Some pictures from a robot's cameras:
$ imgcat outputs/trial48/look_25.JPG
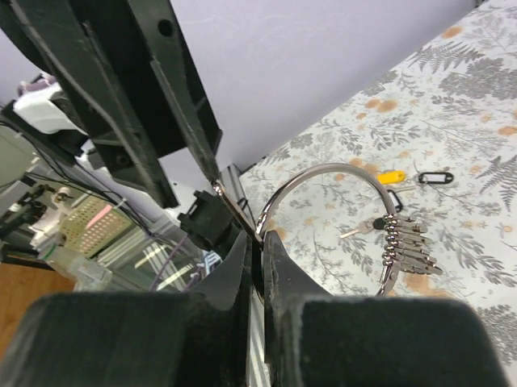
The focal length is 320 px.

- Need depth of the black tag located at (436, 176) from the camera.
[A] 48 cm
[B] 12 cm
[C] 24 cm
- A
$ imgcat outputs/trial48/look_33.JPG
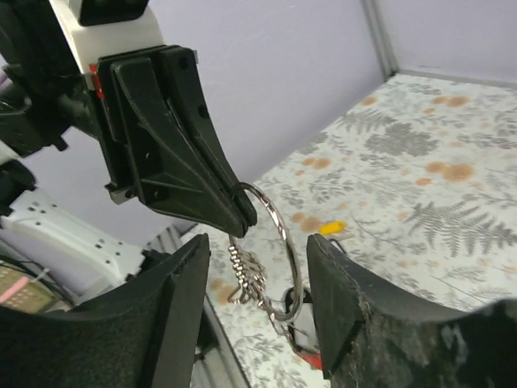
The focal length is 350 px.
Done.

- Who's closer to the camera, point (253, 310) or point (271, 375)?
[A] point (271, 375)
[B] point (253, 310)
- A
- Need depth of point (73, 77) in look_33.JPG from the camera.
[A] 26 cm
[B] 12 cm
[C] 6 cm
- A
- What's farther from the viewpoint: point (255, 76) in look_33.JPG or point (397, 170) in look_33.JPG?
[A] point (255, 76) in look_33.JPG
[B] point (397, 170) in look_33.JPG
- A
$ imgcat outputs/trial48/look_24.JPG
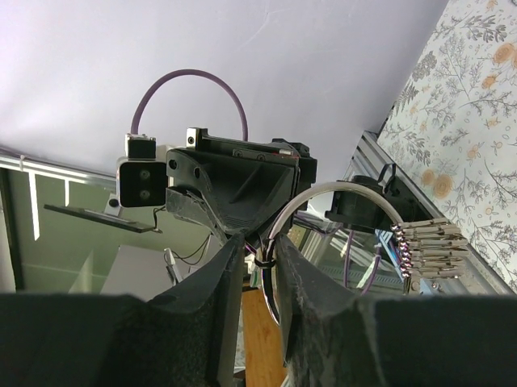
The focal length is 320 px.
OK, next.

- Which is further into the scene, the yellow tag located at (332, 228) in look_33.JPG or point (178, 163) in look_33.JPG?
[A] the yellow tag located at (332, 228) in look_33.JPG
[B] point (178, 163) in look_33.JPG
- A
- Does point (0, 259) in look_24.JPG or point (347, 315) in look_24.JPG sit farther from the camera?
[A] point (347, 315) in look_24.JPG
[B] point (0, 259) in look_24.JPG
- B
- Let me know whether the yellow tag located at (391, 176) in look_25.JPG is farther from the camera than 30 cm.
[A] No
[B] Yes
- B
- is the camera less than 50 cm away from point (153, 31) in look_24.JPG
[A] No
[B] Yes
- A
